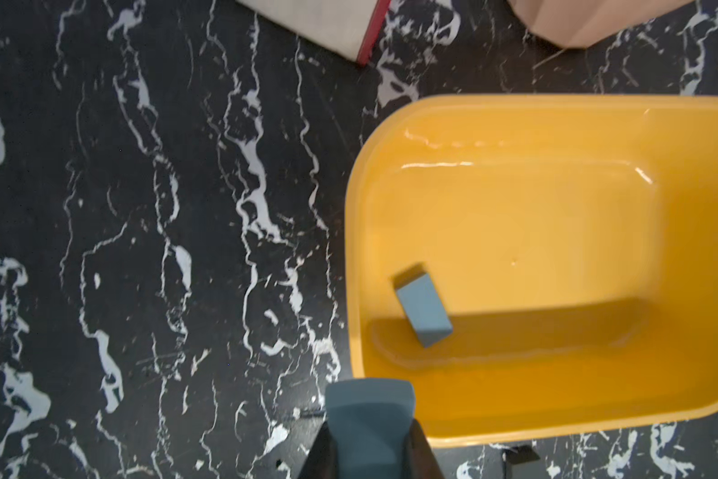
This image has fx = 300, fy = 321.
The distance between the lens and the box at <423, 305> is 20 cm.
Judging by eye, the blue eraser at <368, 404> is 8 cm from the camera.
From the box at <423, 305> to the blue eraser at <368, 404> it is 13 cm.
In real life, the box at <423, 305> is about 4 cm long.
